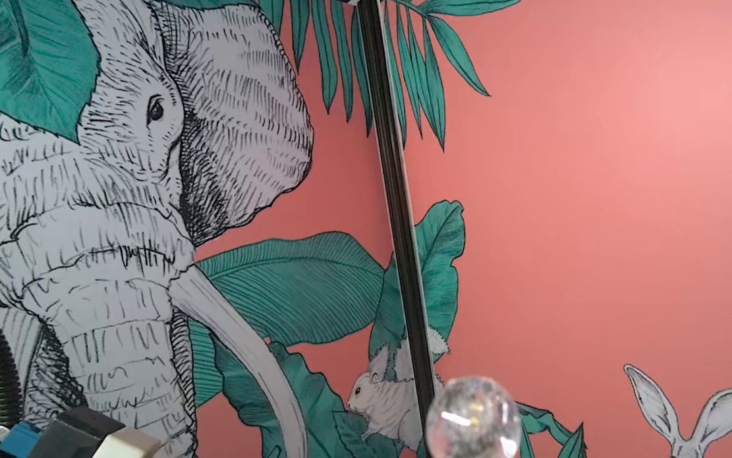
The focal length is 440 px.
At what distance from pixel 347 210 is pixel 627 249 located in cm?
51.8

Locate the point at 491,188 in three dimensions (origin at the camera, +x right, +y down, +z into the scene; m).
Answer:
(0.223, -0.065, 0.757)

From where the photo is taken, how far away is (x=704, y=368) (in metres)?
0.485

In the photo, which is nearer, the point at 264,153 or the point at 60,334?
the point at 60,334

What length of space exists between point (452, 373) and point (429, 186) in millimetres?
363

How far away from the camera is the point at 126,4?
723 millimetres

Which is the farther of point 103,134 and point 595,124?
point 103,134

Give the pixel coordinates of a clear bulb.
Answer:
[473,430]

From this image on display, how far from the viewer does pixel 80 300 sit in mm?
669

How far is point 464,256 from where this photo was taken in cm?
82.6

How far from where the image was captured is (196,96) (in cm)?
76.0

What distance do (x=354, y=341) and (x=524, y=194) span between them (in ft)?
1.388

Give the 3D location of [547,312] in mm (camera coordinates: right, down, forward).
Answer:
(300, 128, 680)

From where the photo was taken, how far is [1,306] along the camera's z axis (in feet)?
2.081

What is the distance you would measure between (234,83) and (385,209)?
339mm

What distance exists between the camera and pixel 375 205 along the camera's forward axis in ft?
3.049

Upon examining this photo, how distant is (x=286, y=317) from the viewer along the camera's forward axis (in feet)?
2.661

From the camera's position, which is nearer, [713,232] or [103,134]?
[713,232]
